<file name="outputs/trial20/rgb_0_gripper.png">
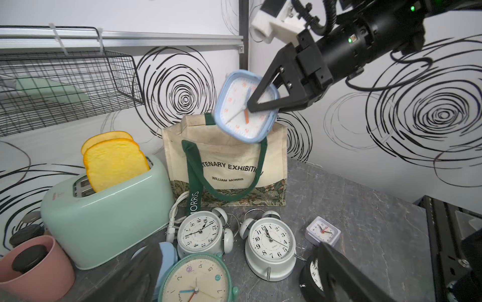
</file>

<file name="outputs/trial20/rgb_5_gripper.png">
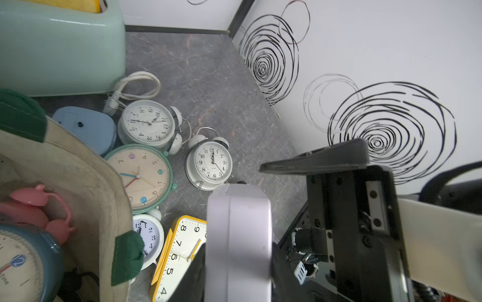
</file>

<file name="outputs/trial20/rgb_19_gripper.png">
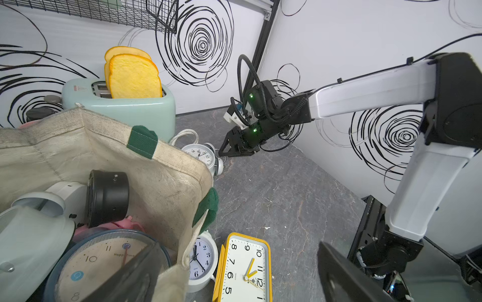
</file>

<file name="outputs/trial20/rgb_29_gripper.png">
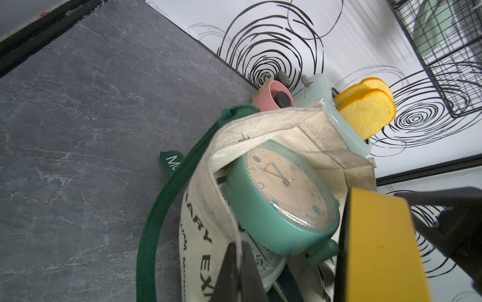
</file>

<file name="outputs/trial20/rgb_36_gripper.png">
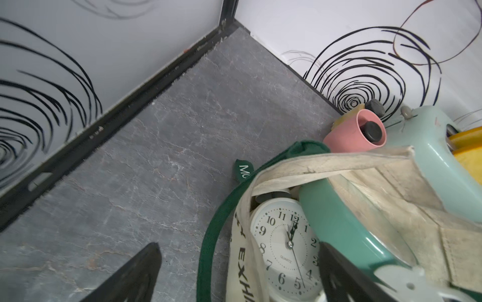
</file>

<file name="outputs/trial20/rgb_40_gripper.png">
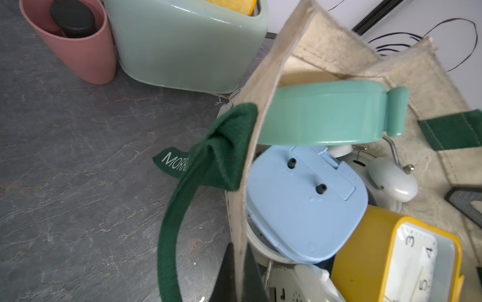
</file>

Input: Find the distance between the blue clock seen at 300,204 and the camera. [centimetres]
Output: 14.5 cm
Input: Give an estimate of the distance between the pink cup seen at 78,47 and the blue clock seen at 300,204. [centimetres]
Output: 30.3 cm
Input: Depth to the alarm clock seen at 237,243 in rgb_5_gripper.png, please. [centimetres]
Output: 7.7 cm
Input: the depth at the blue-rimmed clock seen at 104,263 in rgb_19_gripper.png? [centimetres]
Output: 20.5 cm
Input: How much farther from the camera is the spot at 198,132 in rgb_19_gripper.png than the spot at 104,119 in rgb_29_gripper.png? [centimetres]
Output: 38.8 cm
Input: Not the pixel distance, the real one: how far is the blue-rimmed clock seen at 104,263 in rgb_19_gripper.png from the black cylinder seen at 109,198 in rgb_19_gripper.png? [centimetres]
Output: 9.1 cm
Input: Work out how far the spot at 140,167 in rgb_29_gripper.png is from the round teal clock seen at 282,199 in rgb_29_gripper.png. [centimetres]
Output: 22.1 cm
